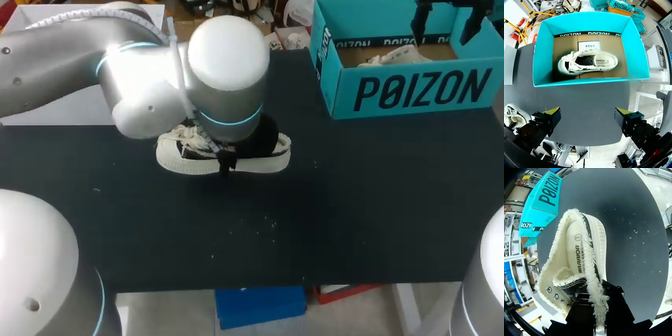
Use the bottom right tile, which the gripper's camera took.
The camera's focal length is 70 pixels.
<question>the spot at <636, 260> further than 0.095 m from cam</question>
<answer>Yep.</answer>
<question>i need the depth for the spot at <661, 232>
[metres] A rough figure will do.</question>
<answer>Approx. 0.13 m.</answer>
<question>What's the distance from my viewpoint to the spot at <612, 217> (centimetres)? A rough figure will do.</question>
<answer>Approx. 20 cm.</answer>
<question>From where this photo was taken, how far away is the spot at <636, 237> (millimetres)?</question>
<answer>Approx. 168 mm.</answer>
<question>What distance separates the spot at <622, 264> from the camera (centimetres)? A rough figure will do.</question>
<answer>Approx. 19 cm.</answer>
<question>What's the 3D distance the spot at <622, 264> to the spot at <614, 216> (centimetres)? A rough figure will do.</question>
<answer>Approx. 14 cm.</answer>
